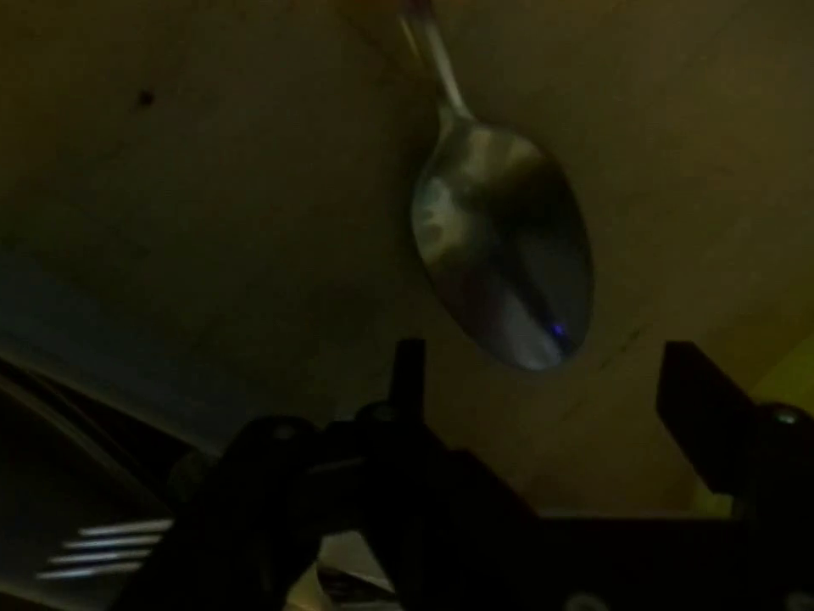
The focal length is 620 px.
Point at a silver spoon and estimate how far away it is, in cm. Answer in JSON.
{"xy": [503, 247], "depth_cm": 15.0}
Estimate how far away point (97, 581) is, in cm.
14.5
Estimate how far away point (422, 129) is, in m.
0.147
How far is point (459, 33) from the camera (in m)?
0.138
